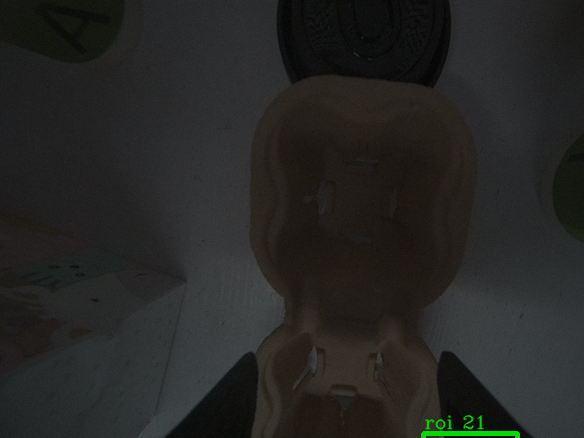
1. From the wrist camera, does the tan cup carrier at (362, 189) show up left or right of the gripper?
Right
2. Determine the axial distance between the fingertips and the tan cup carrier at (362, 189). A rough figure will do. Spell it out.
Eighty-two millimetres
